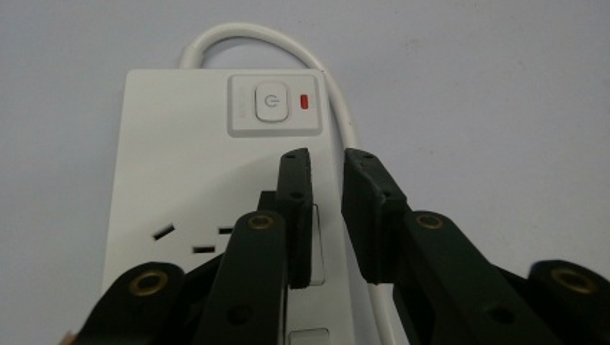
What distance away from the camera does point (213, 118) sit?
5.01 inches

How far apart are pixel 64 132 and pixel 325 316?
14.2 cm

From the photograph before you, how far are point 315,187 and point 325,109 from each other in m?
0.035

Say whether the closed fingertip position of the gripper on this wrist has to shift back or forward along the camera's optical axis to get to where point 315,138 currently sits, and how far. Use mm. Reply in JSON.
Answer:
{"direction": "forward", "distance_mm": 18}

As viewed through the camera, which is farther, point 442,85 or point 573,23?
point 573,23

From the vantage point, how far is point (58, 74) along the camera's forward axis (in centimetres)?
15.2

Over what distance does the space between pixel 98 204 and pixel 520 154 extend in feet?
0.683

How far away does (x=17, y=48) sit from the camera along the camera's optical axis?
0.505 ft

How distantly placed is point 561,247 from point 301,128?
14.0 centimetres

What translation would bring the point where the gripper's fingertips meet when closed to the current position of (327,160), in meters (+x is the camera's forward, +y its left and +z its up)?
(0.015, 0.001, 0.007)

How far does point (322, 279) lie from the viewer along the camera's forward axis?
11.2 cm

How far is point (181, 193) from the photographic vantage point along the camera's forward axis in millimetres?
117

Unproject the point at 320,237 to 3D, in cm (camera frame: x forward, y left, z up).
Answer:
(11.7, -0.6, -2.4)

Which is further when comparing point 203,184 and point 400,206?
point 203,184

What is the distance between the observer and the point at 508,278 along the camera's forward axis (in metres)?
0.066

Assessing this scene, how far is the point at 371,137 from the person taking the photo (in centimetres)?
15.8

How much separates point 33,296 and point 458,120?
0.210 meters

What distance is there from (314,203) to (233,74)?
0.216ft

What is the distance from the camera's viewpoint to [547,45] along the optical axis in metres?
0.191

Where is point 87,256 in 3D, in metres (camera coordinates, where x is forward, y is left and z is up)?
(0.129, 0.091, -0.035)

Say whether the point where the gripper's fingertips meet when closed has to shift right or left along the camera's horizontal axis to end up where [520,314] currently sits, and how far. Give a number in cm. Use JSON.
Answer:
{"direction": "right", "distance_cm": 2.4}

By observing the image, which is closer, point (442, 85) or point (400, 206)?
point (400, 206)

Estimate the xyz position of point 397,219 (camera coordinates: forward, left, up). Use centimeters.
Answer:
(7.7, -2.3, -1.1)

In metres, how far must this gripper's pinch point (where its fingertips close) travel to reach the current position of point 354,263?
0.044

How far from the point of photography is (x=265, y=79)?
133 millimetres

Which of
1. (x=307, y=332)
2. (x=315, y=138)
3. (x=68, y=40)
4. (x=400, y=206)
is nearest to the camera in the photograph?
(x=400, y=206)

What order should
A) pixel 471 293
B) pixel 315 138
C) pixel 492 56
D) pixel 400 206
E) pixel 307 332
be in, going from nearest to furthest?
pixel 471 293 < pixel 400 206 < pixel 307 332 < pixel 315 138 < pixel 492 56
